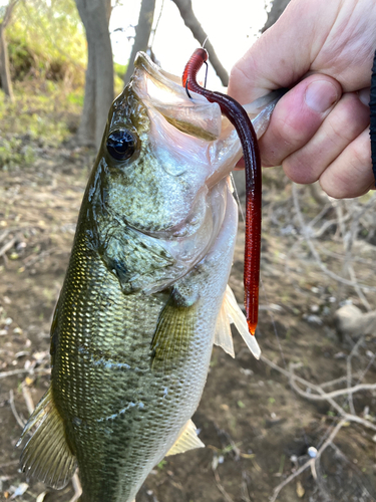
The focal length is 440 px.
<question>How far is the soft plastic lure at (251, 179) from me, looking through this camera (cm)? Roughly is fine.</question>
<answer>17 centimetres.</answer>
